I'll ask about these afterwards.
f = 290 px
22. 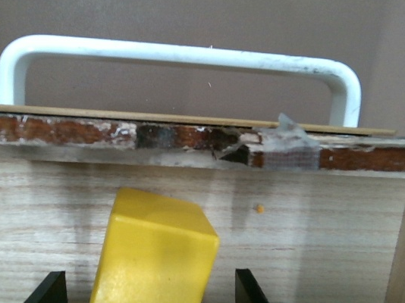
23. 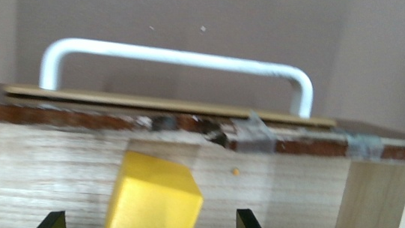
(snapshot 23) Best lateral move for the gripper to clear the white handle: left.
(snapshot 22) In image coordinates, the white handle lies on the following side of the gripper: left.
